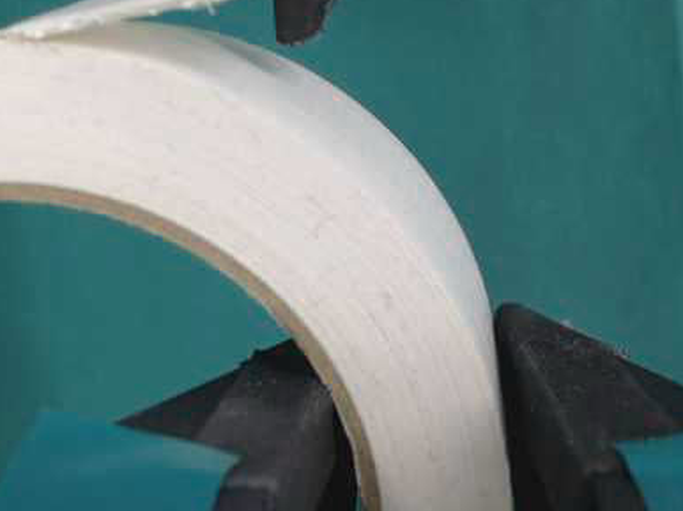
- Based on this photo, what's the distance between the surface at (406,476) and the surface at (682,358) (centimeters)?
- 25.7 centimeters.
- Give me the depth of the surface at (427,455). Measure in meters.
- 0.120 meters.
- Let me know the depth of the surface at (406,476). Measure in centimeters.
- 12.1 centimeters.
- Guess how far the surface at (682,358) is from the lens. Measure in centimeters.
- 35.7 centimeters.
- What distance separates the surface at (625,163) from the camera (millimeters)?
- 345 millimeters.
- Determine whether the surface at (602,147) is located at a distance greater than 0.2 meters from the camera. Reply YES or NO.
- YES.
